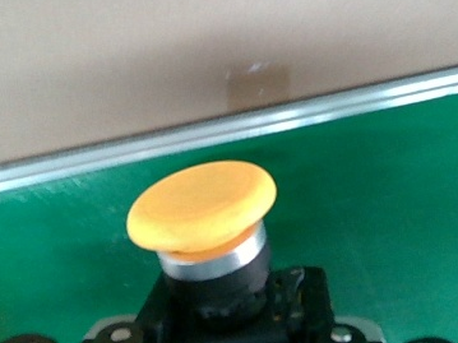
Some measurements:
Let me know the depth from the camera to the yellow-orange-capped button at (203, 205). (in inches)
5 inches

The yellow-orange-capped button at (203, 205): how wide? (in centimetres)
4 centimetres

